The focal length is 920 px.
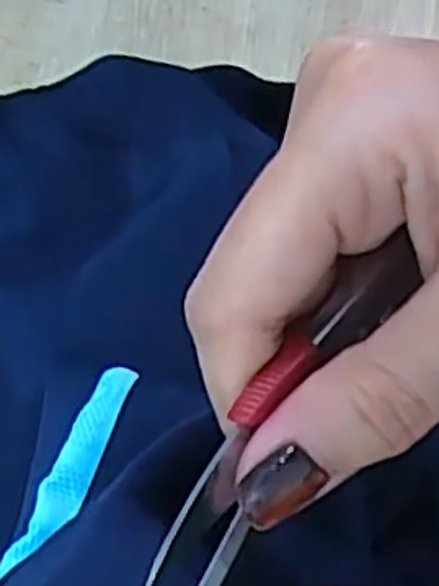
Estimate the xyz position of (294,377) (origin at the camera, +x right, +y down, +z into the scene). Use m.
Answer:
(0.013, 0.015, 0.163)

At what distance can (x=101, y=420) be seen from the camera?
306 millimetres

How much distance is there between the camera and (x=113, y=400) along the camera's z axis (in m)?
0.32

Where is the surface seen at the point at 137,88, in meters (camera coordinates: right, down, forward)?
(-0.036, -0.090, 0.414)

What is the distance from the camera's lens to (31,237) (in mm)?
392

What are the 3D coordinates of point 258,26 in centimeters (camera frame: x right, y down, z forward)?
(2.2, -14.9, 52.6)

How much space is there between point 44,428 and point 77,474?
6.7 cm

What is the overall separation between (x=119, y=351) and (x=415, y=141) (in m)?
0.21

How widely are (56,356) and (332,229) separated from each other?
223 millimetres

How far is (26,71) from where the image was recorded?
519 mm

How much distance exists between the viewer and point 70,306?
370 millimetres

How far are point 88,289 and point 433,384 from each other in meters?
0.24

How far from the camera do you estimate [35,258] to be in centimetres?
38.8

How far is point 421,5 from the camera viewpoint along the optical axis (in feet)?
1.74

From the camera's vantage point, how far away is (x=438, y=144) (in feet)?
0.51

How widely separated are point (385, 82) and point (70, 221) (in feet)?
0.83

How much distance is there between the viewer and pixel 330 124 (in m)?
0.16

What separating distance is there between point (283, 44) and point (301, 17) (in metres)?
0.02
